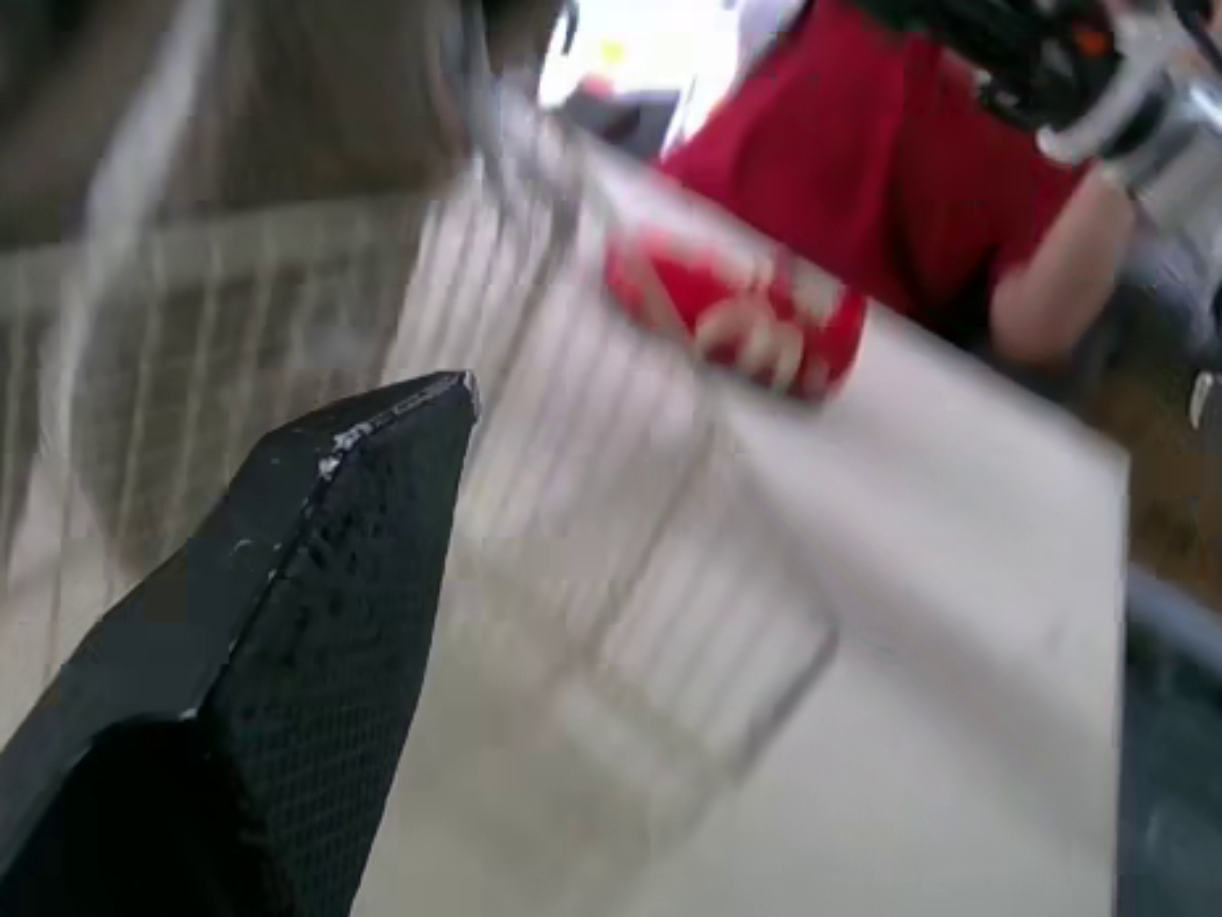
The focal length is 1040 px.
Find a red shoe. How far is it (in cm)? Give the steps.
Position in the image: (762, 325)
Edge pixels: (709, 361), (743, 270)
Size in the image = √((743 − 709)² + (361 − 270)²) = 97 px
Real size ≈ 5.7 cm
Depth = focal length × real size / size in the image = 1040 × 5.7 / 97 = 61.1 cm
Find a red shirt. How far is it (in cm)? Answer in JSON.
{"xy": [888, 156], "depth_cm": 95.1}
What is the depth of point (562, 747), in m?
0.336
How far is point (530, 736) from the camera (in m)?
0.334
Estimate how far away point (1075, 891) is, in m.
0.382
